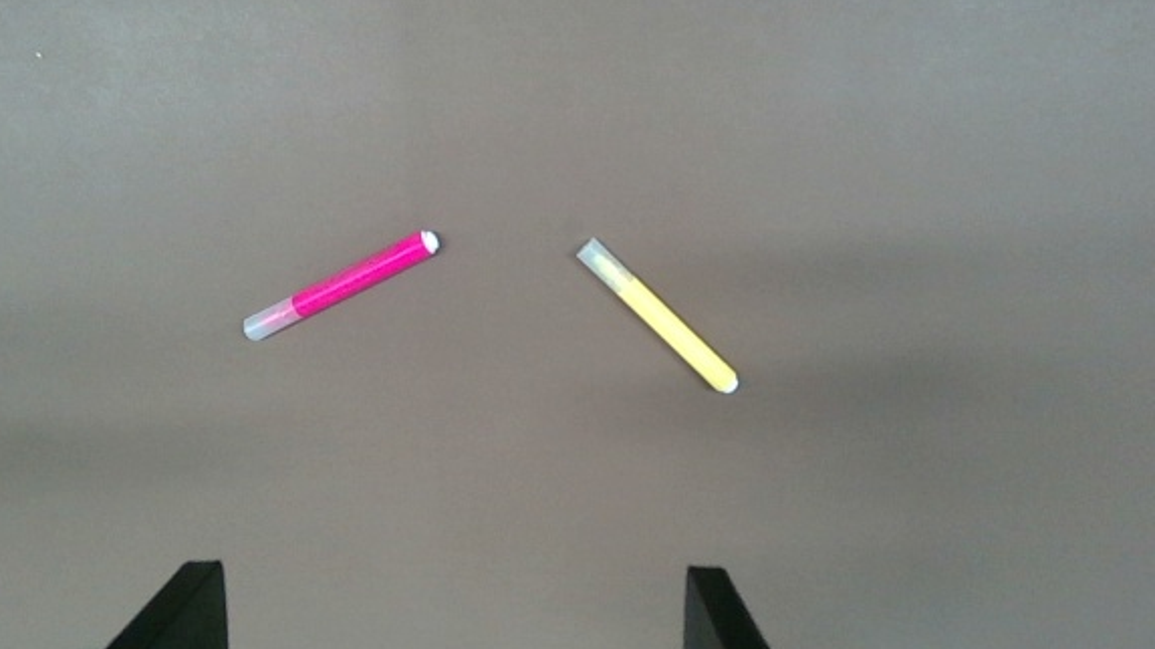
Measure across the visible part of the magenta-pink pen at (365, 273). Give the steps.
Physical size ≈ 13.9 cm
Opposite edges: (245, 333), (436, 238)
Size in the image = √((436 - 245)² + (333 - 238)²) = 213 px
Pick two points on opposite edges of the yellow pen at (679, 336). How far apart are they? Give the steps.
Physical size ≈ 13.7 cm
Opposite edges: (584, 245), (735, 390)
Size in the image = √((735 - 584)² + (390 - 245)²) = 209 px
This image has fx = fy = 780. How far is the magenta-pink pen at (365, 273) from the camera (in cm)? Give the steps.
Distance = focal length · physical size / size in the image = 780 · 13.9 / 213 = 50.9 cm
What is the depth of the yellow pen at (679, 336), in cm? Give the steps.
Distance = focal length · physical size / size in the image = 780 · 13.7 / 209 = 51.1 cm
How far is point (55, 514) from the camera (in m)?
0.53
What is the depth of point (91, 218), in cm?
48.3
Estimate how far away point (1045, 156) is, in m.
0.48
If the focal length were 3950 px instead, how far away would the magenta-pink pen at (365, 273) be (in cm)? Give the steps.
Distance = focal length · physical size / size in the image = 3950 · 13.9 / 213 = 257.8 cm
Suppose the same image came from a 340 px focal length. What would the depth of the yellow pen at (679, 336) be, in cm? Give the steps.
Distance = focal length · physical size / size in the image = 340 · 13.7 / 209 = 22.3 cm
